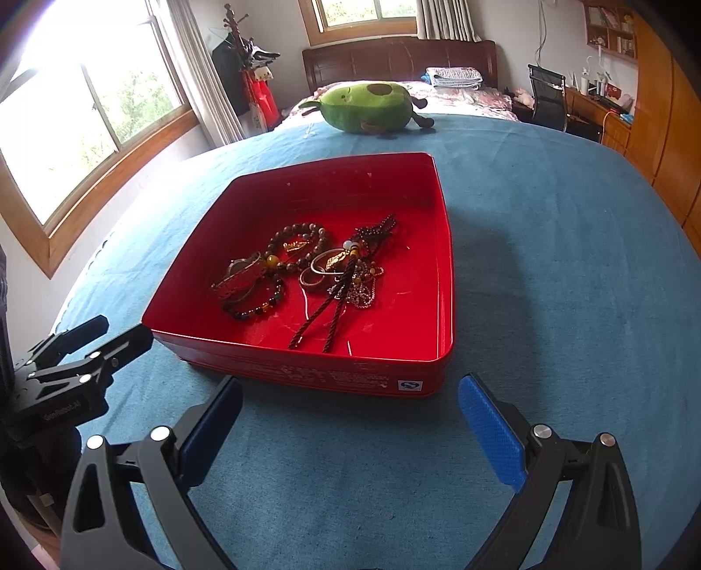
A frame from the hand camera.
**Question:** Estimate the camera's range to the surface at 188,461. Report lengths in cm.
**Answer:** The surface at 188,461 sits about 5.8 cm away.

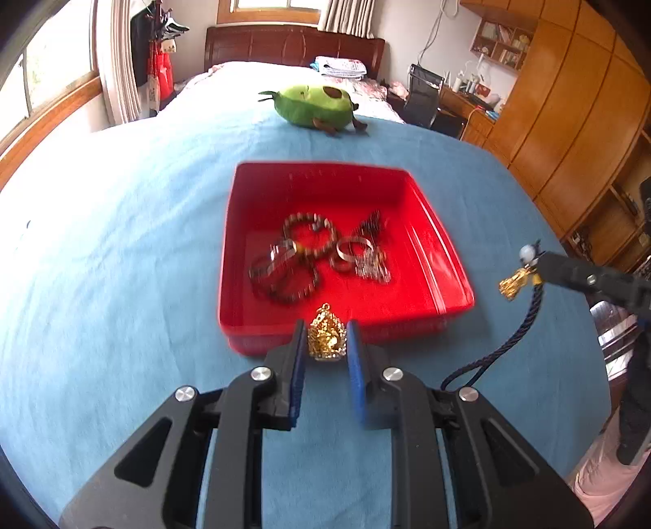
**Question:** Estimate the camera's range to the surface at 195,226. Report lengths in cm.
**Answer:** The surface at 195,226 sits about 30.3 cm away.

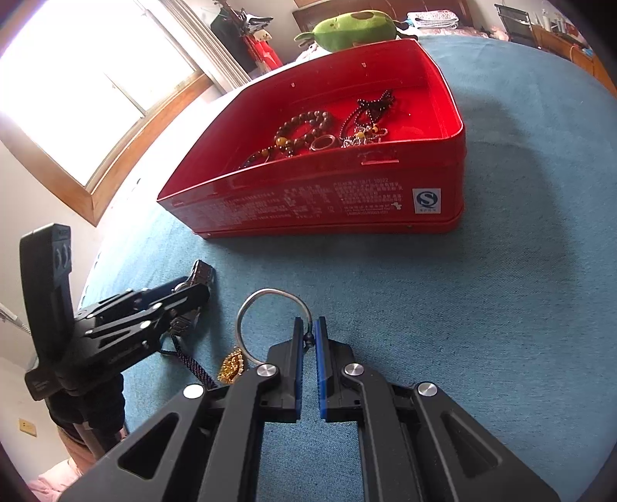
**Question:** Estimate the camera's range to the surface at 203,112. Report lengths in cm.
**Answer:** The surface at 203,112 sits about 64.9 cm away.

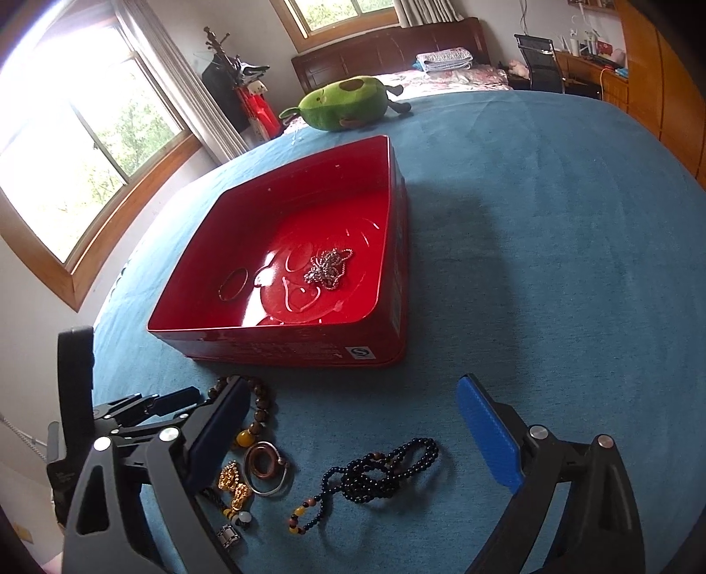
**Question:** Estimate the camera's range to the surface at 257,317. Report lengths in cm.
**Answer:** The surface at 257,317 sits about 26.3 cm away.

